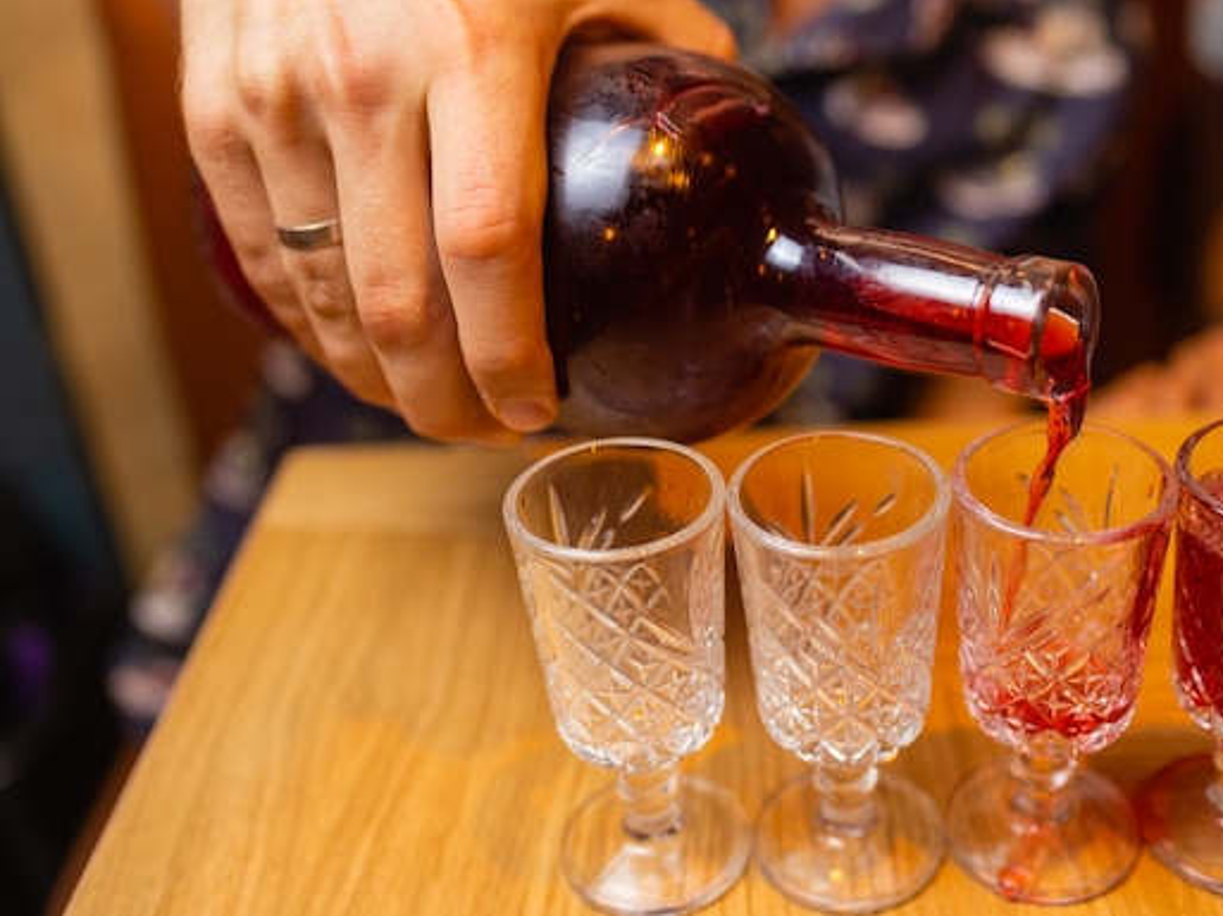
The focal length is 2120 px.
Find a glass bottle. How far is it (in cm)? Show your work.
Position in the image: (754, 258)
Edges: (549, 192), (1088, 368)
Size in pixels = sqrt((1088 - 549)^2 + (368 - 192)^2) = 567 px
Actual size ≈ 12.9 cm
Depth = focal length * actual size / size in pixels = 2120 * 12.9 / 567 = 48.2 cm
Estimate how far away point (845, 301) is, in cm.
47.4
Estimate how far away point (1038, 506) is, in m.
0.49
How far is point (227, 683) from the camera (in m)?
0.57
